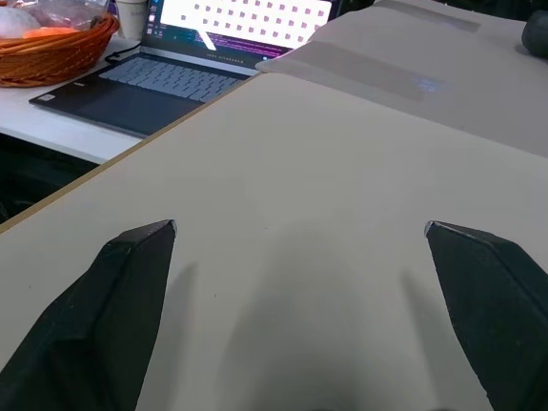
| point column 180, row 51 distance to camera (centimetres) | 62.0 |
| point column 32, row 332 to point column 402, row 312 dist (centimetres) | 11.0 |
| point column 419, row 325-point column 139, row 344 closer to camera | point column 139, row 344 |
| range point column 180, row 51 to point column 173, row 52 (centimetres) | 1.2 |
